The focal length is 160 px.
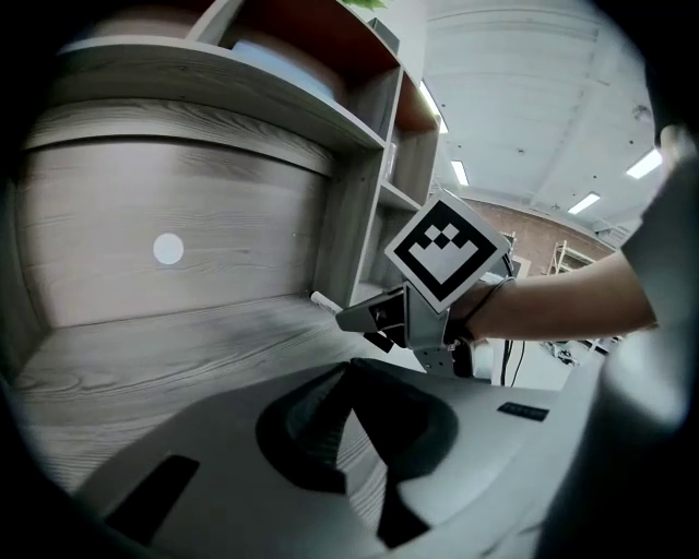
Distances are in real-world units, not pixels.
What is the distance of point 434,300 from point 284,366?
19.1 cm

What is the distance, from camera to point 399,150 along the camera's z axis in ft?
1.48

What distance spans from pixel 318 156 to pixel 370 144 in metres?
0.11

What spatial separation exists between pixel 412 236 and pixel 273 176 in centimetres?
27.4

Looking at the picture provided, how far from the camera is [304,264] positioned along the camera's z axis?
0.38m

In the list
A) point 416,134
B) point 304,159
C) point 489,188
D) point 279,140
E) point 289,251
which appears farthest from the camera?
point 489,188

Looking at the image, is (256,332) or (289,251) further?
(289,251)

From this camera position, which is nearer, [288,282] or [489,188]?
[288,282]

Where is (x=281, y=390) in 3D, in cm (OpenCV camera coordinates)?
(-7.4, 13.0, 15.6)

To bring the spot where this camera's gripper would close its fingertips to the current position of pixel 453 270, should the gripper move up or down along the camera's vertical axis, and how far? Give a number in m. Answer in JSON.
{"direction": "up", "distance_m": 0.057}

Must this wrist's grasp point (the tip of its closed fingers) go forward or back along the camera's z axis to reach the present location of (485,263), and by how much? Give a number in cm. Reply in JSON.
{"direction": "back", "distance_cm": 2.4}

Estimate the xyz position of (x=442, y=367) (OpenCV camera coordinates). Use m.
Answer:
(0.088, 0.086, 0.128)

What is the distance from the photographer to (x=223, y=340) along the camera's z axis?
7.69 inches

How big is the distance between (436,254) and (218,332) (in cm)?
29.2

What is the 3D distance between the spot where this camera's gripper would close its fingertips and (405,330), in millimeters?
41

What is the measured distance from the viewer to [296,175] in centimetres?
28.5

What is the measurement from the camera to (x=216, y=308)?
0.829 feet

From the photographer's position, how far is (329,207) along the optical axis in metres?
0.35

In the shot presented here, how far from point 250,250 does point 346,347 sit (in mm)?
243

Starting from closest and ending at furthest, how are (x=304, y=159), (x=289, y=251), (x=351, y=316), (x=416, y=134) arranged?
(x=351, y=316) → (x=304, y=159) → (x=289, y=251) → (x=416, y=134)

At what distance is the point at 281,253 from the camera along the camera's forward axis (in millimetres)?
327

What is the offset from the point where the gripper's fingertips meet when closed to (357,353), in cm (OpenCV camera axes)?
(0.8, 6.8, 13.1)

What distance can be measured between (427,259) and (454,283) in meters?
0.03

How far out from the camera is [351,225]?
310 mm

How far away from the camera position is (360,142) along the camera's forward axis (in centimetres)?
23.8

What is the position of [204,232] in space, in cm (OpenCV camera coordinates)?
(-23.1, -7.0, 21.4)

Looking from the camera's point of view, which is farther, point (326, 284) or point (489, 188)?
point (489, 188)
